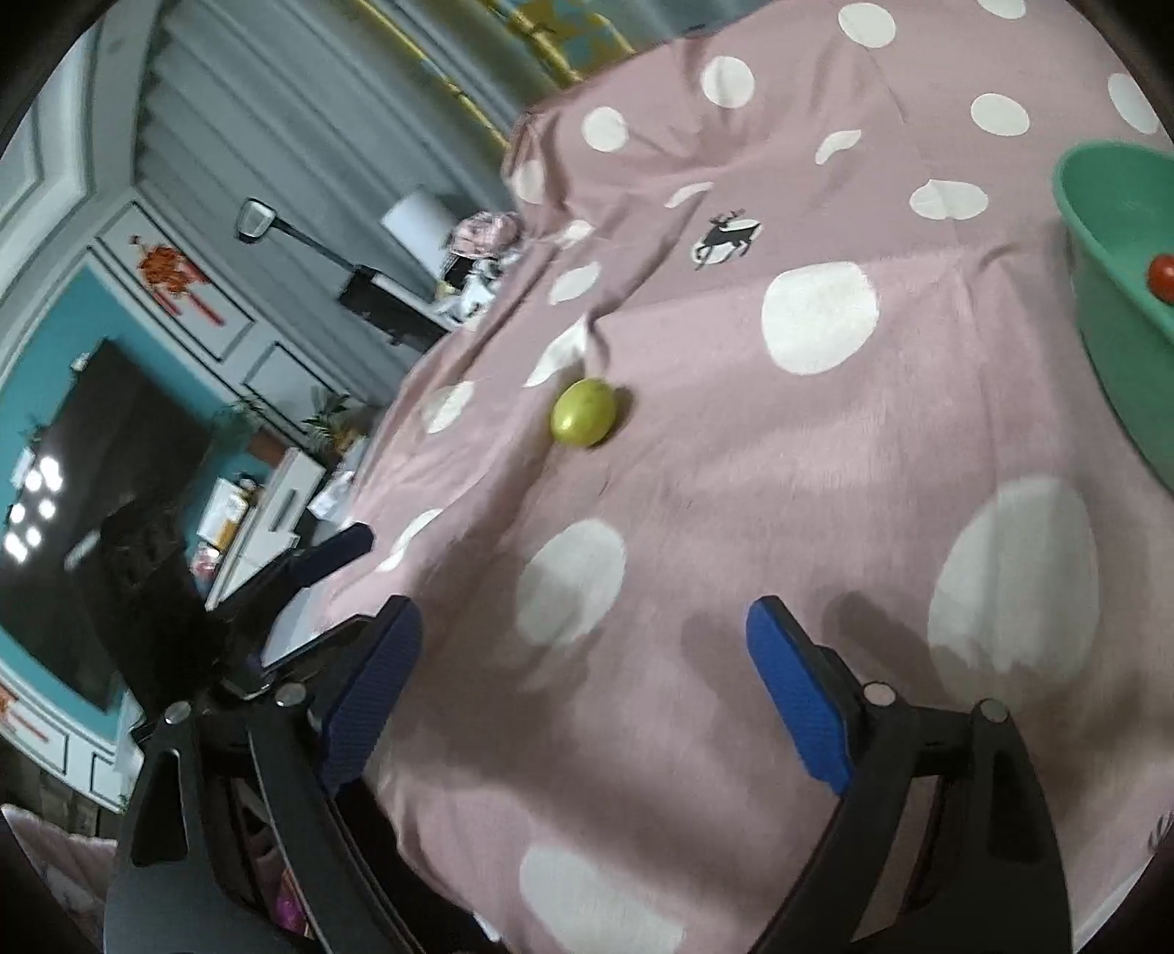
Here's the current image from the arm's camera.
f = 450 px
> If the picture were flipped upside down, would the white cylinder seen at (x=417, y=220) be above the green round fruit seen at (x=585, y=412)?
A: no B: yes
A
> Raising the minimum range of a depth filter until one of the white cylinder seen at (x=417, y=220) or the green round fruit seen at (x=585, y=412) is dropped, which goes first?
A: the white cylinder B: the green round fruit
B
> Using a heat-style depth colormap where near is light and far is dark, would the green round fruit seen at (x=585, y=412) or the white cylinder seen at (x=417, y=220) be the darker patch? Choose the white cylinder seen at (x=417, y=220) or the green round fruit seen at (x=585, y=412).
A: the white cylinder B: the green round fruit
A
